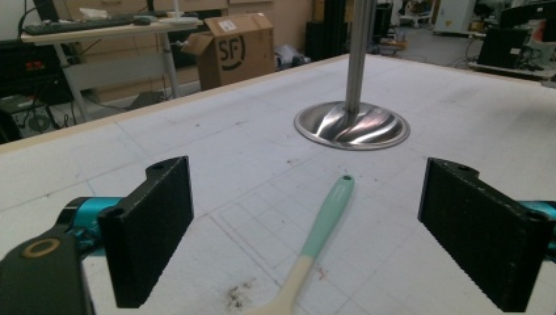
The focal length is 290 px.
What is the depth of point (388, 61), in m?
0.691
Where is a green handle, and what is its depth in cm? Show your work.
Location: (332, 206)
Endpoints: (319, 211), (338, 221)
Size in the image = √((338 - 319)² + (221 - 211)²) = 21 px
Physical size ≈ 1.7 cm
Depth = focal length × physical size / size in the image = 290 × 1.7 / 21 = 23.5 cm
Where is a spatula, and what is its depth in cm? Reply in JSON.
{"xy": [315, 242], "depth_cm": 20.9}
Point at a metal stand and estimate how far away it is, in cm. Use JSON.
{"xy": [350, 125], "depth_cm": 35.8}
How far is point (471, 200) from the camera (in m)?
0.075
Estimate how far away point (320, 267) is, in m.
0.192
